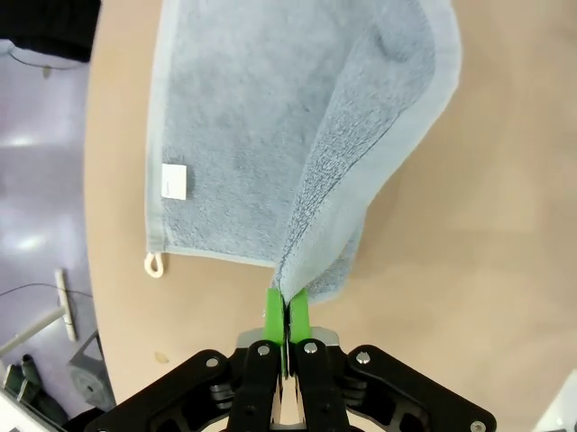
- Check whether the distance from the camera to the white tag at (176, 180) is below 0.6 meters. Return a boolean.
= True
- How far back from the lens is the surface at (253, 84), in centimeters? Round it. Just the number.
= 25
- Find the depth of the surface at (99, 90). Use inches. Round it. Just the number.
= 11
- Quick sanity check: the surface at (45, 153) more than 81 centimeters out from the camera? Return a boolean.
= True
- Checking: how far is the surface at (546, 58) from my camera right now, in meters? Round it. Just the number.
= 0.19
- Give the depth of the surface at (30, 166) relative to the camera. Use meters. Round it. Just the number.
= 1.46
